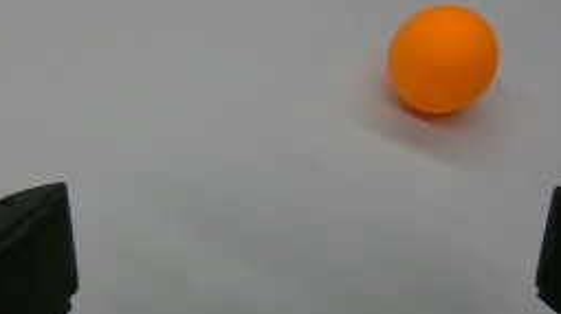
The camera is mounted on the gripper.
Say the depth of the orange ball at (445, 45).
162 mm
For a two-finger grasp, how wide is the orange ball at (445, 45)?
37 mm
